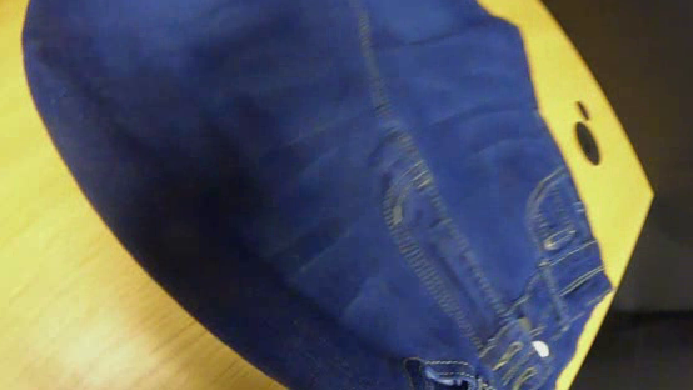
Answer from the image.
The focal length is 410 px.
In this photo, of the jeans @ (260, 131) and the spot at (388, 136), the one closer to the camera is the jeans @ (260, 131).
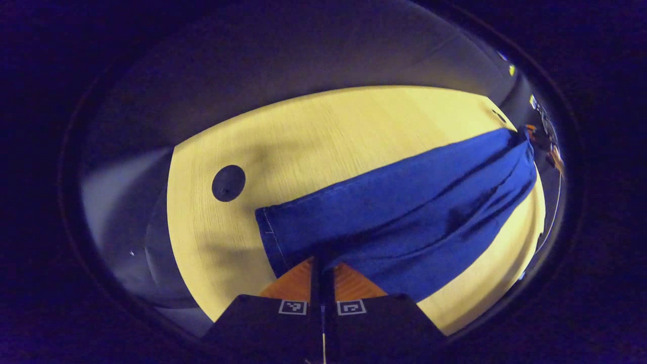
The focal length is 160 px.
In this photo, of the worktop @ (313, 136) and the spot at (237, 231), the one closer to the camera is the spot at (237, 231).
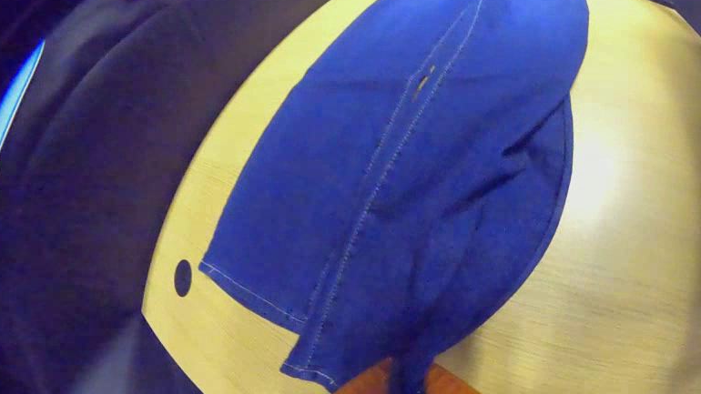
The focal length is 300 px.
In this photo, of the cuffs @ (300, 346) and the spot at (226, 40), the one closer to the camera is the cuffs @ (300, 346).
